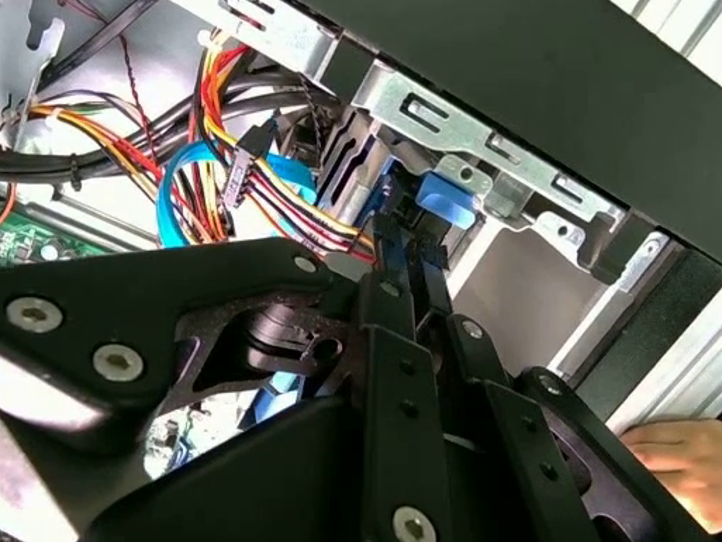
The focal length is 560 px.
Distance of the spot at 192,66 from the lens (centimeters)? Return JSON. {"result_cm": 28.0}
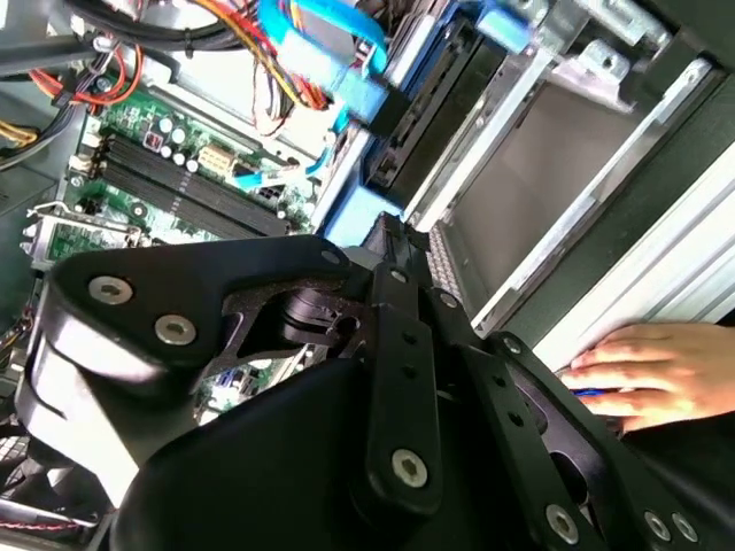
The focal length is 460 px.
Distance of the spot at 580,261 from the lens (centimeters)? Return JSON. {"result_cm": 17.2}
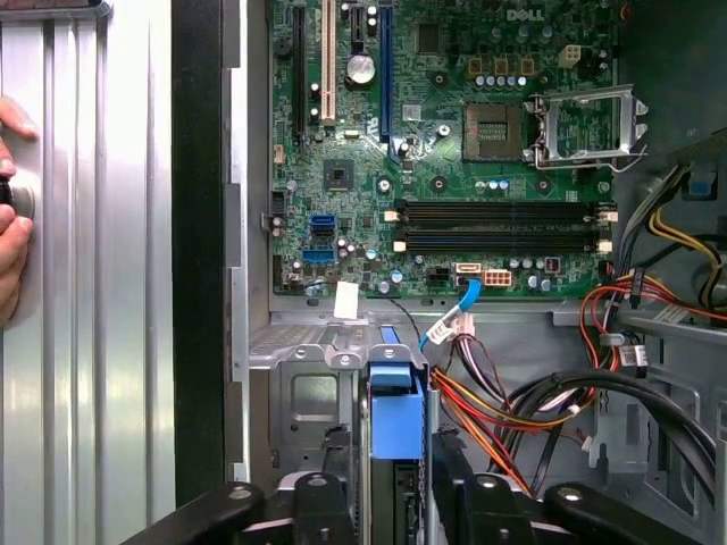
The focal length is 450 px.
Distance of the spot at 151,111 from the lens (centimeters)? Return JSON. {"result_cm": 34.4}
